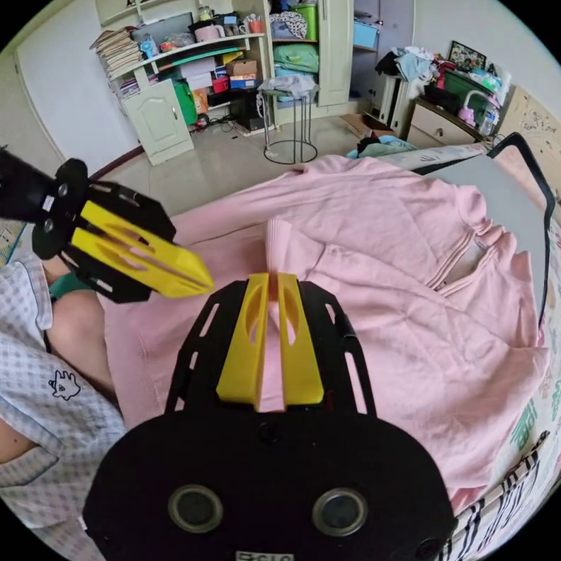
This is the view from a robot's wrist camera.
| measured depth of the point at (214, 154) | 155.7 cm |
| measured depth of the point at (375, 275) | 27.9 cm |
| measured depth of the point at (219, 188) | 134.2 cm |
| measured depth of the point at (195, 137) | 175.2 cm |
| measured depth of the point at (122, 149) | 151.8 cm |
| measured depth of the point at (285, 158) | 148.5 cm |
